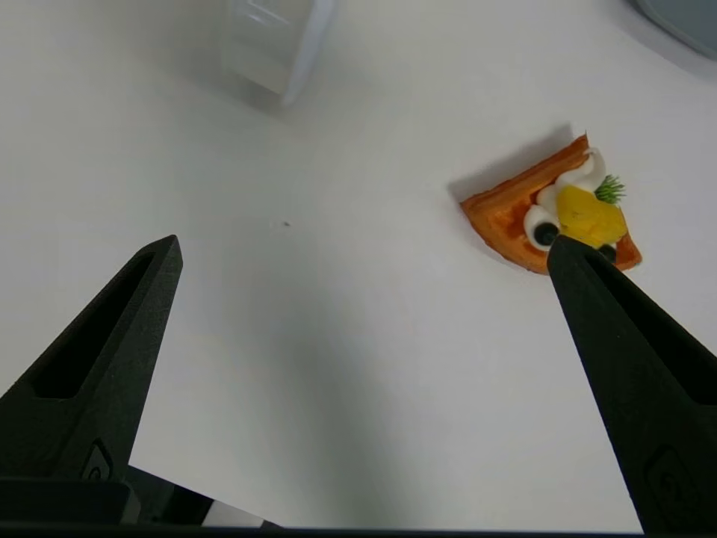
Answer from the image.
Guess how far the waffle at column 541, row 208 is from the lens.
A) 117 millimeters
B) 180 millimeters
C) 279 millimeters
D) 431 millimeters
C) 279 millimeters
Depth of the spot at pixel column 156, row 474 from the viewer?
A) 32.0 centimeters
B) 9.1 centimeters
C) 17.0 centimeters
A) 32.0 centimeters
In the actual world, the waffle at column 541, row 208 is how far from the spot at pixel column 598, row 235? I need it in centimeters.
3.2 centimeters
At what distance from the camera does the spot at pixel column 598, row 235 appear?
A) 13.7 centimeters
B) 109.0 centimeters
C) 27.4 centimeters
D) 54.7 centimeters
C) 27.4 centimeters
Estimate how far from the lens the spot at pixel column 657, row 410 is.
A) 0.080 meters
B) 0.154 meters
A) 0.080 meters
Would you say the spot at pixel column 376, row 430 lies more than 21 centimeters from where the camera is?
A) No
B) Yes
B) Yes
